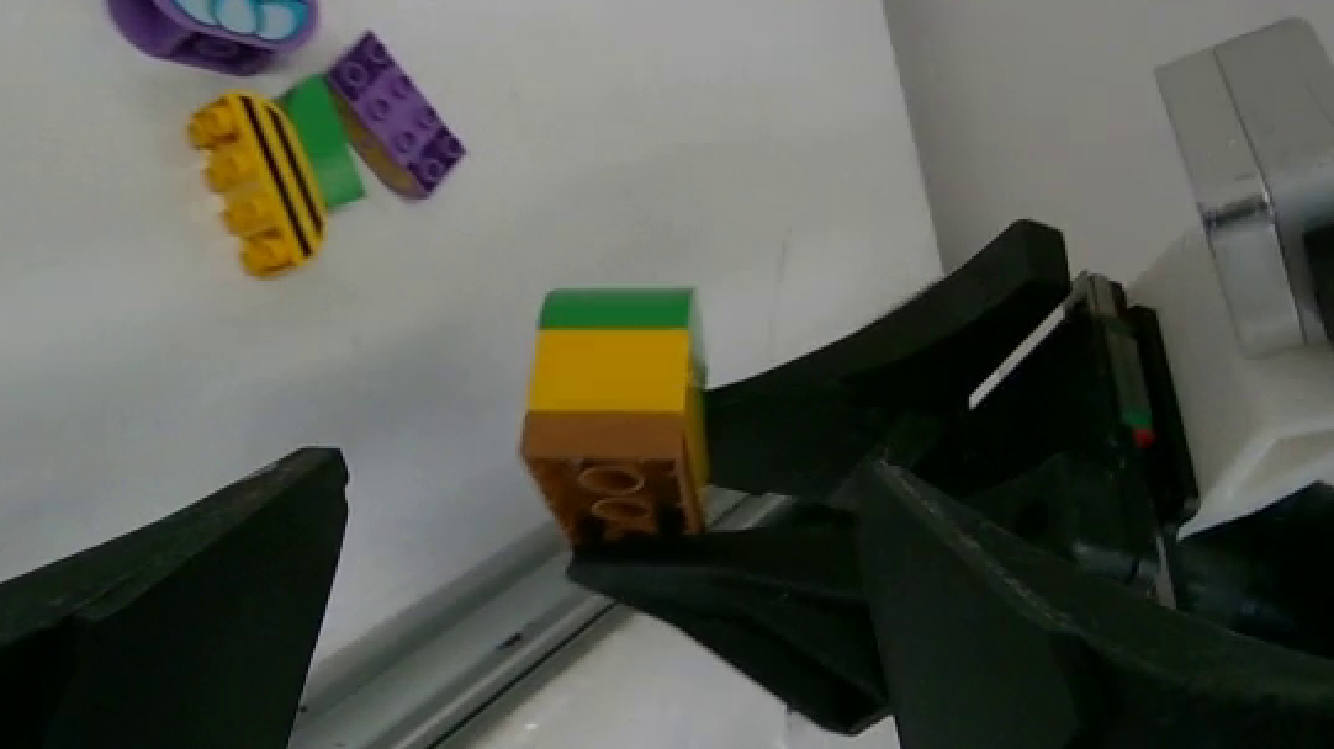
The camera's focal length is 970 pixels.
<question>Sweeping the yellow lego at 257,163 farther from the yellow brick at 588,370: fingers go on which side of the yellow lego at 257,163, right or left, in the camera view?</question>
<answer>right</answer>
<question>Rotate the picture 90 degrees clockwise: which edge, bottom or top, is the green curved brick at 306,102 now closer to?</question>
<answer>top</answer>
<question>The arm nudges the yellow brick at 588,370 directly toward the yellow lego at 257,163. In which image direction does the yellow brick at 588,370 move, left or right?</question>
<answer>left</answer>
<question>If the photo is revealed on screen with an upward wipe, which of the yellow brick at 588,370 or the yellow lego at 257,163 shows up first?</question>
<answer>the yellow brick</answer>
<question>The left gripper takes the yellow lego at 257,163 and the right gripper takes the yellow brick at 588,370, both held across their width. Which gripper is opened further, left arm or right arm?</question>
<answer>left arm</answer>
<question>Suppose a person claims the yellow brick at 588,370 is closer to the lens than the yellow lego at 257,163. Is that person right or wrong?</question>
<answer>right</answer>
